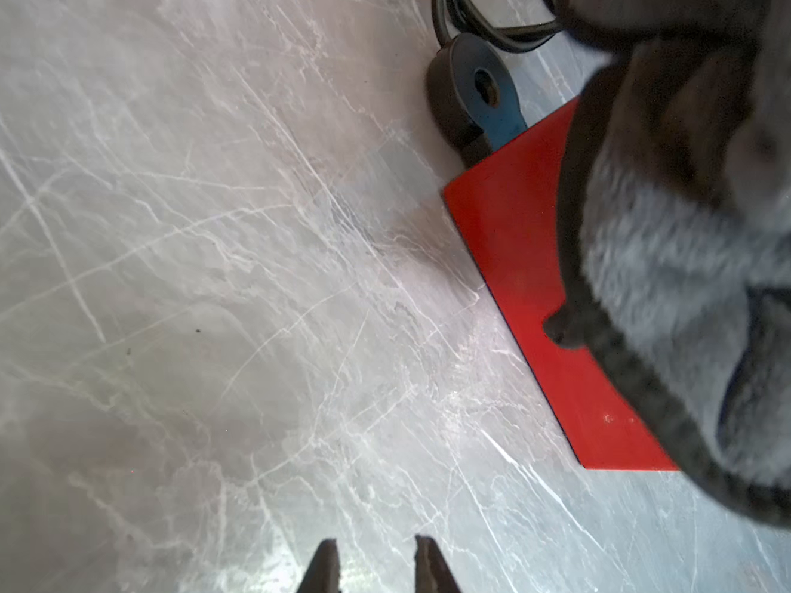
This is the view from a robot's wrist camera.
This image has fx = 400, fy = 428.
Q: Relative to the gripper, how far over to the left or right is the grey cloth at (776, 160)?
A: Right 5.8 centimetres
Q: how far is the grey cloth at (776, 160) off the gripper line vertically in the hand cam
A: Up 8.3 centimetres
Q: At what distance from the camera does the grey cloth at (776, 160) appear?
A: 5.9 centimetres
